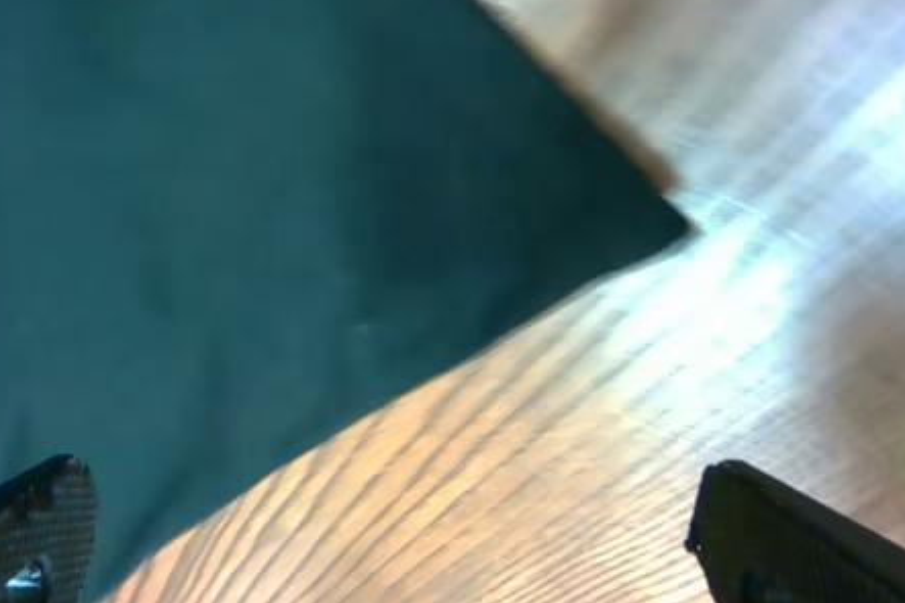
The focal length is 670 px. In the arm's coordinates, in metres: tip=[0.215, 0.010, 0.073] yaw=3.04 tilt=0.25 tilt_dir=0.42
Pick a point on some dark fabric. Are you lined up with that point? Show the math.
Dark fabric: at (176, 174)
Going straight down, the gripper lands at: (469, 221)
Offset right in the picture: about -0.079 m
Offset up in the picture: about 0.004 m
Picture right, in the arm's axes = (cos(yaw), sin(yaw)) = (cos(3.04), sin(3.04)) = (-0.995, 0.101)
Picture up, in the arm's axes = (-sin(yaw), cos(yaw)) = (-0.101, -0.995)
Move = offset right * picture right + offset up * picture up = -0.079 * (-0.995, 0.101) + 0.004 * (-0.101, -0.995) = (0.078, -0.012) m
Target = tip + move = (0.215, 0.010) + (0.078, -0.012) = (0.293, -0.002) m
Length of the move = sqrt(0.078^2 + (-0.012)^2) = 0.079 m
Lined up (within 0.02 m)? 0.079 >= 0.02, so no
